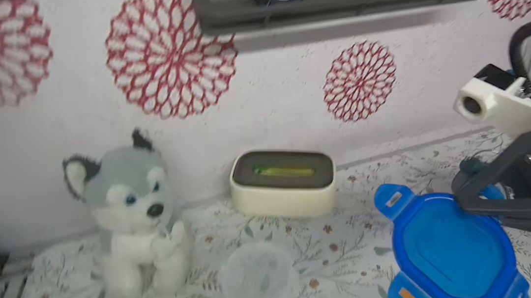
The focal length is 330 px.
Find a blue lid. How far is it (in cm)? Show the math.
Location: (454, 252)
Opposite edges: (429, 297), (475, 215)
Size in the image = sqrt((475 - 429)^2 + (297 - 215)^2) = 94 px
Real size ≈ 6.3 cm
Depth = focal length * real size / size in the image = 330 * 6.3 / 94 = 22.1 cm
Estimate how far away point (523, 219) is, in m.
0.230
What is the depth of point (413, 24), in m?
0.655
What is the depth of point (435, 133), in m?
0.808
